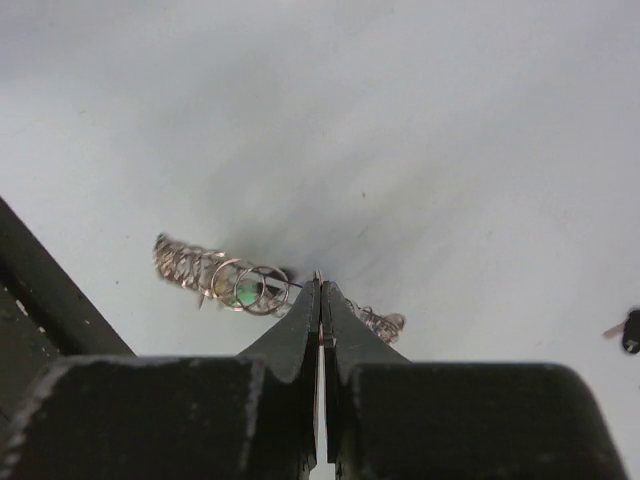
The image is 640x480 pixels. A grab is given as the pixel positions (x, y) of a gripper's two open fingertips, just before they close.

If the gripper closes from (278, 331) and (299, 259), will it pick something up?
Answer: No

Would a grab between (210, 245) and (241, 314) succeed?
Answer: No

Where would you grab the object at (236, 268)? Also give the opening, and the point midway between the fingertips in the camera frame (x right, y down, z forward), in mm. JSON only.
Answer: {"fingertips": [[215, 315], [237, 245]], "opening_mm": 65, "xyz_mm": [-87, 34, 348]}

